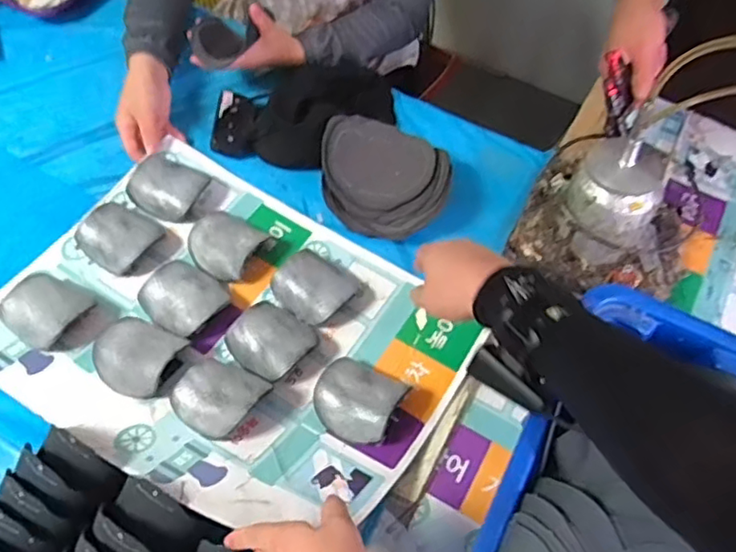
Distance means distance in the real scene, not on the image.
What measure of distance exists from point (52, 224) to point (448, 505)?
2.060 ft

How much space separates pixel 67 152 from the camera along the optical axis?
0.901 meters

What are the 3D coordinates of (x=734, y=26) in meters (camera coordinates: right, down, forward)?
(0.502, -0.341, 0.829)

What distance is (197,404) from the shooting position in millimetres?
651

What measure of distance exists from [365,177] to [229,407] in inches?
13.26

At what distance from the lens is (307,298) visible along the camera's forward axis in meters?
0.745

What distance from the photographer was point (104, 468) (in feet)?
1.945

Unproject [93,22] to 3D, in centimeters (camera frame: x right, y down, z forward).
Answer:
(-45.3, -41.8, 103.2)

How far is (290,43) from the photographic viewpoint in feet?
3.035

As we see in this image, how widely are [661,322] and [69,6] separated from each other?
1037 mm

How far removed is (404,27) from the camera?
3.354 ft

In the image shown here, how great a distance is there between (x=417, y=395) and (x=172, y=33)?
0.654 m

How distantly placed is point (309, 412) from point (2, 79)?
73.6 centimetres

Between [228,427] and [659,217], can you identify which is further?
[659,217]

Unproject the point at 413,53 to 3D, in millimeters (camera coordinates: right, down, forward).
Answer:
(95, -462, 1275)

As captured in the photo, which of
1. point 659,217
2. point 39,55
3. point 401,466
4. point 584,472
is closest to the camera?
point 584,472

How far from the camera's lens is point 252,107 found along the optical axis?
2.947 ft

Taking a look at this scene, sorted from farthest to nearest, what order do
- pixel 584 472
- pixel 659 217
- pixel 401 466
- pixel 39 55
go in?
pixel 39 55 > pixel 659 217 > pixel 401 466 > pixel 584 472

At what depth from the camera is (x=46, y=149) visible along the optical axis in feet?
2.962

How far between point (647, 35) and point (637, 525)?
0.557 meters

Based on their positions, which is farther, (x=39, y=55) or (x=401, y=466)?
(x=39, y=55)

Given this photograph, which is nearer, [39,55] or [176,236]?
[176,236]

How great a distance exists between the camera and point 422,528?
640mm
